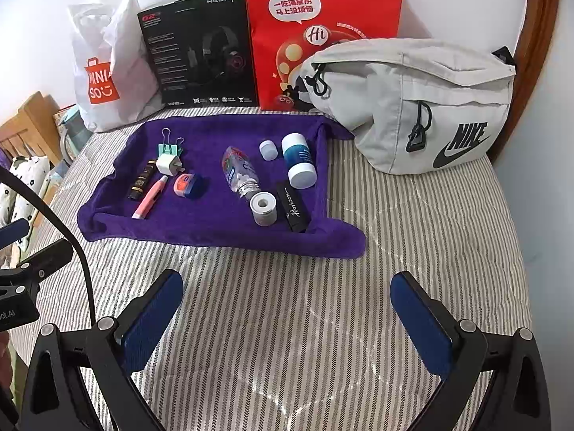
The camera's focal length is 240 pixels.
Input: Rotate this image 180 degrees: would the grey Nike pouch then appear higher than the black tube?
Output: no
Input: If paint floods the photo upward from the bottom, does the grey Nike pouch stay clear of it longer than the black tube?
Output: yes
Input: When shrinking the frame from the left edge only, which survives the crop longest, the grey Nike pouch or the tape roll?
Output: the grey Nike pouch
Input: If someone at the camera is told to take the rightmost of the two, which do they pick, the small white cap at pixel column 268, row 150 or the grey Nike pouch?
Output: the grey Nike pouch
